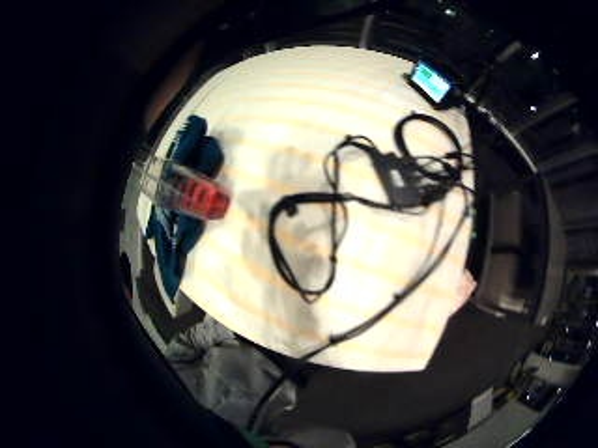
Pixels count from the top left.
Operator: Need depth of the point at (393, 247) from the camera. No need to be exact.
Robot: 23 cm
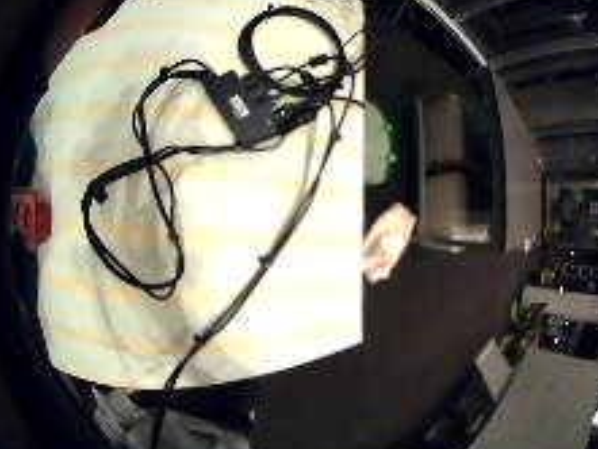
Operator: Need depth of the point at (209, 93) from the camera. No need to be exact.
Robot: 21 cm
